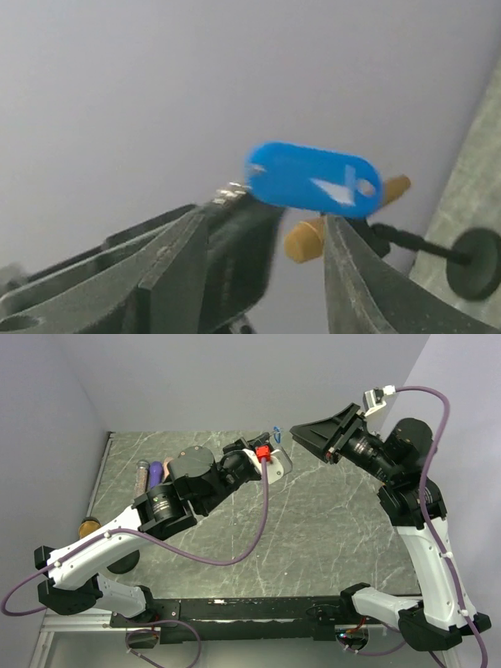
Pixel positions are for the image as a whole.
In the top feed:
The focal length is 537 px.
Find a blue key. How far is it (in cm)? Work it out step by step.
Location: (311, 180)
Endpoints: (245, 168), (381, 191)
Size in pixels = √((381 - 245)² + (191 - 168)²) = 138 px
Actual size ≈ 4.7 cm
Depth = focal length × actual size / size in pixels = 537 × 4.7 / 138 = 18.3 cm
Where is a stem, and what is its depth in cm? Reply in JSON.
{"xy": [478, 264], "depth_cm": 76.8}
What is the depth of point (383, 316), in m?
0.075
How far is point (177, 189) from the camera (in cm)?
83.0
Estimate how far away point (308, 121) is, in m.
0.873
